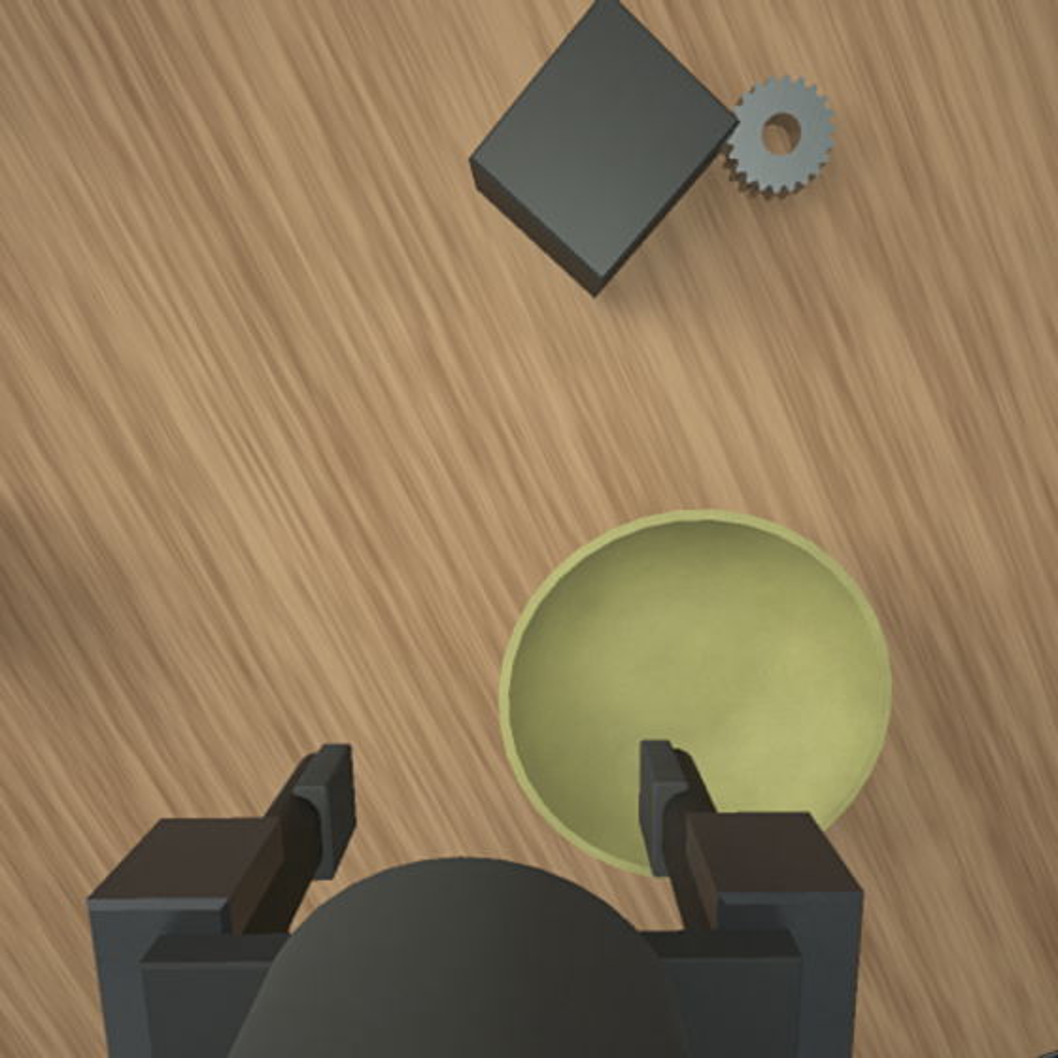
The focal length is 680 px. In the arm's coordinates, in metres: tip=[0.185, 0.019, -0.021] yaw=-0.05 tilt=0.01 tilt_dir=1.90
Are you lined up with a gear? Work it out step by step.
Gear: at (796, 121)
Where the gripper would land: (506, 691)
Offset right in the picture ≈ 0.088 m
Offset up in the picture ≈ 0.167 m
Picture right, in the arm's axes = (cos(yaw), sin(yaw)) = (cos(-0.05), sin(-0.05)) = (0.999, -0.050)
Picture up, in the arm's axes = (-sin(yaw), cos(yaw)) = (0.050, 0.999)
Move = offset right * picture right + offset up * picture up = 0.088 * (0.999, -0.050) + 0.167 * (0.050, 0.999) = (0.096, 0.162) m
Goal = tip + move = (0.185, 0.019) + (0.096, 0.162) = (0.281, 0.181) m
Length of the move = sqrt(0.096^2 + 0.162^2) = 0.188 m
Lined up (within 0.02 m)? 0.188 >= 0.02, so no
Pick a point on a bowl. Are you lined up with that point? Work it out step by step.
Bowl: at (696, 673)
Where the gripper would land: (506, 691)
Offset right in the picture ≈ 0.063 m
Offset up in the picture ≈ -0.005 m, after correcting for the viewing angle (in raw pixels, the point is above the landing spot)
Picture right, in the arm's axes = (cos(yaw), sin(yaw)) = (cos(-0.05), sin(-0.05)) = (0.999, -0.050)
Picture up, in the arm's axes = (-sin(yaw), cos(yaw)) = (0.050, 0.999)
Move = offset right * picture right + offset up * picture up = 0.063 * (0.999, -0.050) + (-0.005) * (0.050, 0.999) = (0.063, -0.008) m
Goal = tip + move = (0.185, 0.019) + (0.063, -0.008) = (0.248, 0.011) m
Length of the move = sqrt(0.063^2 + (-0.008)^2) = 0.064 m
Lined up (within 0.02 m)? 0.064 >= 0.02, so no
